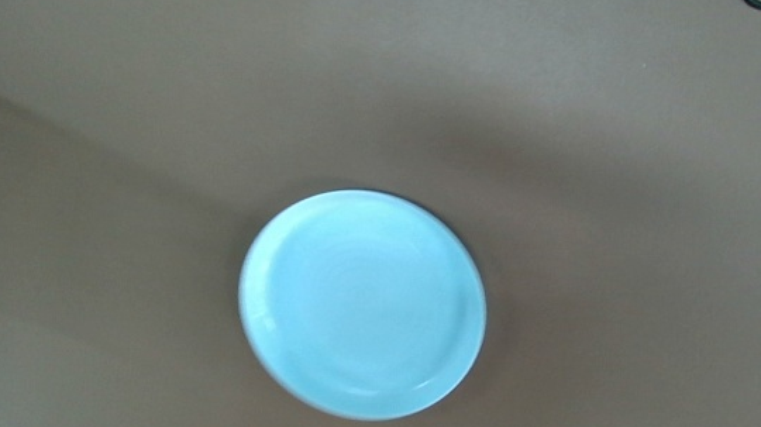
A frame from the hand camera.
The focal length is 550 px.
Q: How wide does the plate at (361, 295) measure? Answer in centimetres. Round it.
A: Approximately 19 cm.
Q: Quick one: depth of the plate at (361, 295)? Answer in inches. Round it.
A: It's roughly 17 in from the lens.
